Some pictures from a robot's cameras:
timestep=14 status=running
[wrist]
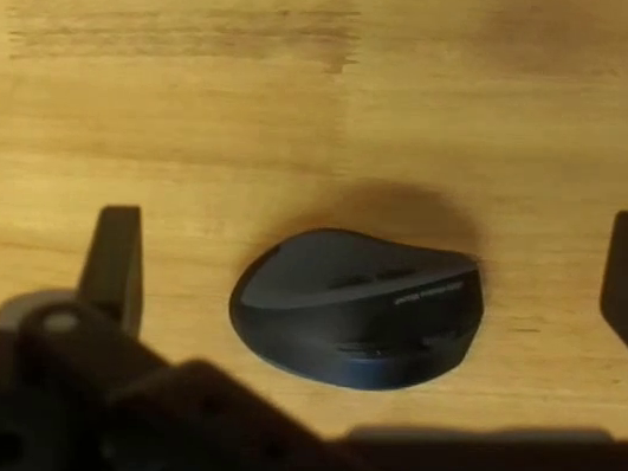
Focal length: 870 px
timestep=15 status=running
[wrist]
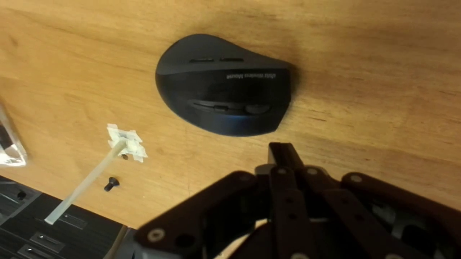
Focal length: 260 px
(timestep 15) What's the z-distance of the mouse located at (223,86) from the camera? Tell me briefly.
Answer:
Depth: 16.4 cm.
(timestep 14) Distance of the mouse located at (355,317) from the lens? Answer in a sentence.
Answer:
The depth is 34.1 cm.
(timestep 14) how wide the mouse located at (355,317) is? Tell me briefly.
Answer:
Looks like 6.4 cm.
